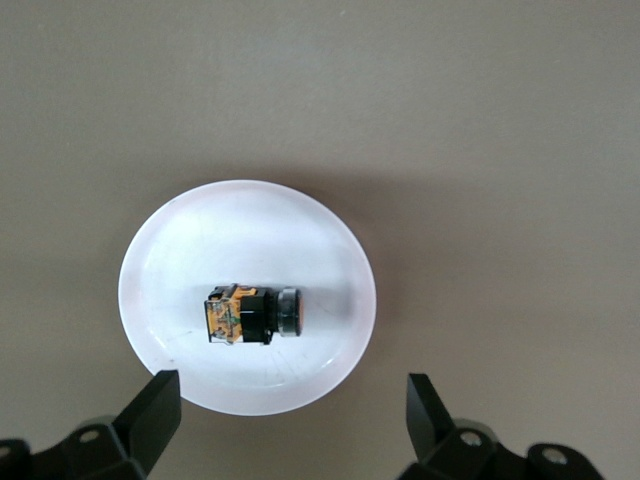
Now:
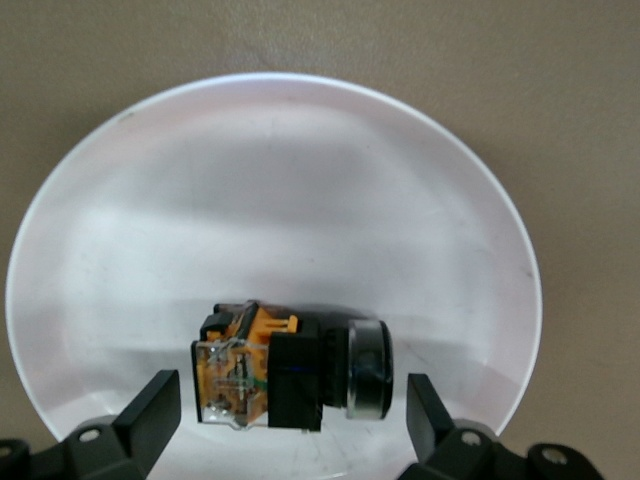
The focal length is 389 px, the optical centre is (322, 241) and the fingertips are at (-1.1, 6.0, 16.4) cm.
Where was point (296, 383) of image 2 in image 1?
[254, 319]
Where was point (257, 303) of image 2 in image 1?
[236, 284]
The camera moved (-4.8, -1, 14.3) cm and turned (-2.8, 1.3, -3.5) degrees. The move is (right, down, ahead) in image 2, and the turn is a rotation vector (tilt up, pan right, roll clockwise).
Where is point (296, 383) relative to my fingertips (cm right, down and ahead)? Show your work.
Same point in image 1: (254, 319)
Lens distortion: small
With the camera's turn undone = (254, 319) rotated by (2.8, -1.3, 3.5) degrees = (241, 295)
Shift in y = 295 − 383 = -88 px
Pixels from centre = 295 − 241 = 54 px
Depth = (focal length × move down − pixels from centre × move ahead) ÷ shift = (389 × (-1) − 54 × 14.3) ÷ (-88) = (-389 − 772.2) ÷ (-88) = -1161.2 ÷ (-88) = 13.2 cm
Right of the camera = (x − centre x) × depth ÷ focal length = (296 − 322) × 13.2 ÷ 389 = -0.9 cm
Down from the camera = (y − centre y) × depth ÷ focal length = (383 − 241) × 13.2 ÷ 389 = 4.8 cm
Offset = (right, down, depth) − fingertips = (-0.9, 4.8, 13.2) − (-1.1, 6.0, 16.4) = (0.2, -1.2, -3.2) cm
Between the fingers? maybe
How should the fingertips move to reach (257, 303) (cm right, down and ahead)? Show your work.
Same point in image 1: (236, 284)
Lens distortion: small
With the camera's turn undone = (236, 284) rotated by (2.8, -1.3, 3.5) degrees = (225, 259)
Shift in y = 259 − 303 = -44 px
Pixels from centre = 259 − 241 = 18 px
Depth = (focal length × move down − pixels from centre × move ahead) ÷ shift = (389 × (-1) − 18 × 14.3) ÷ (-44) = (-389 − 257.4) ÷ (-44) = -646.4 ÷ (-44) = 14.7 cm
Right of the camera = (x − centre x) × depth ÷ focal length = (257 − 322) × 14.7 ÷ 389 = -2.5 cm
Down from the camera = (y − centre y) × depth ÷ focal length = (303 − 241) × 14.7 ÷ 389 = 2.3 cm
Offset = (right, down, depth) − fingertips = (-2.5, 2.3, 14.7) − (-1.1, 6.0, 16.4) = (-1.4, -3.7, -1.7) cm
Between the fingers? no
